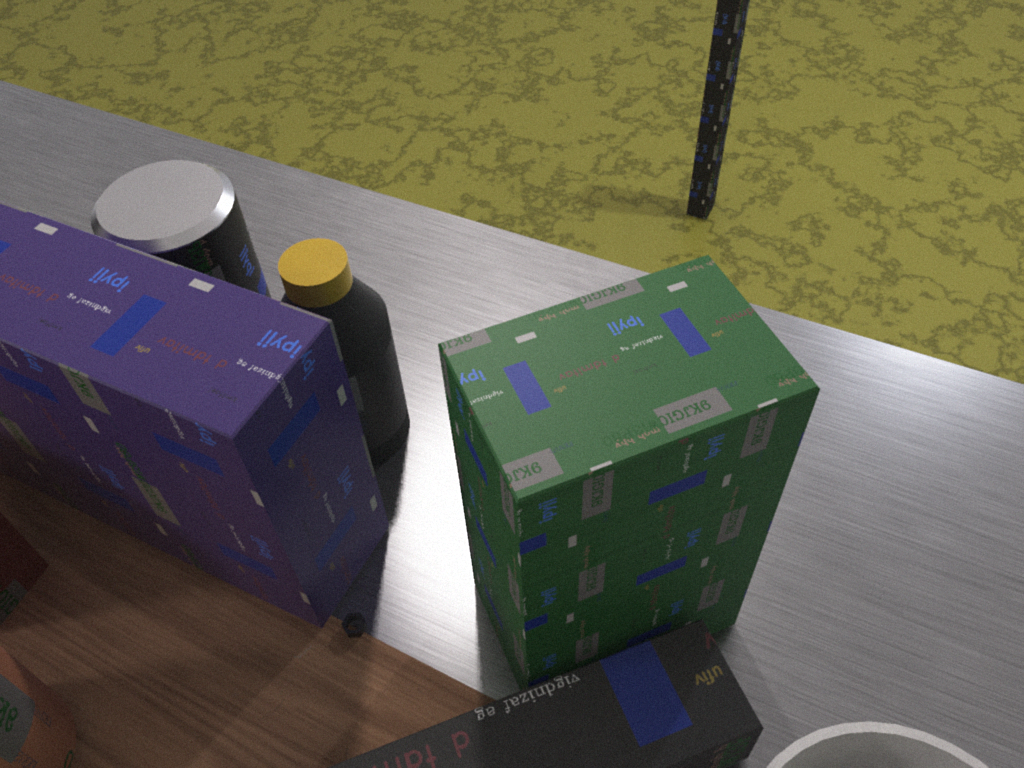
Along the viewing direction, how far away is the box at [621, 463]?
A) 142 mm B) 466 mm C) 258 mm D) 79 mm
C)
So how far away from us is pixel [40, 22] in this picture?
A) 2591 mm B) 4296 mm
A)
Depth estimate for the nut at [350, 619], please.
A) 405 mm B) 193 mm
A)
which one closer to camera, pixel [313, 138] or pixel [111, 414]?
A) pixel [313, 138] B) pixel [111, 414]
B)
